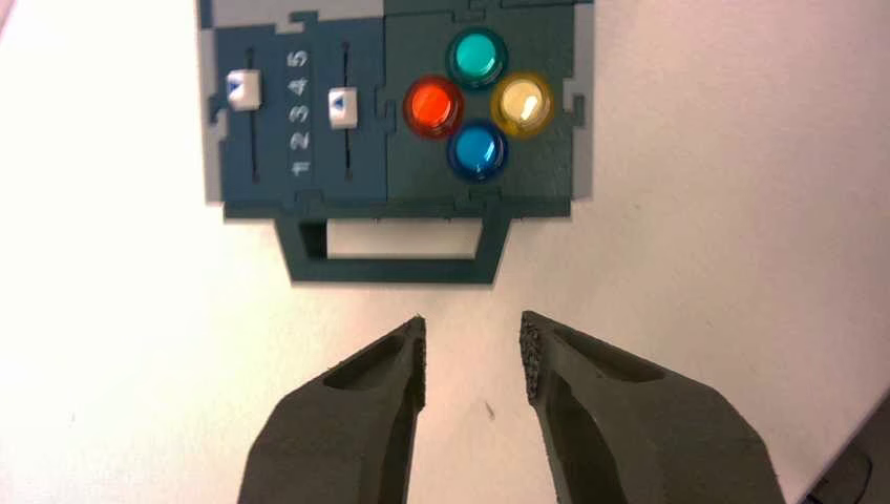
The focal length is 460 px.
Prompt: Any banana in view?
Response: No.

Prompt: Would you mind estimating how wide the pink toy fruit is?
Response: I can't answer that: there isn't a pink toy fruit in the photo.

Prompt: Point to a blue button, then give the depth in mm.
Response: (477,150), 232 mm

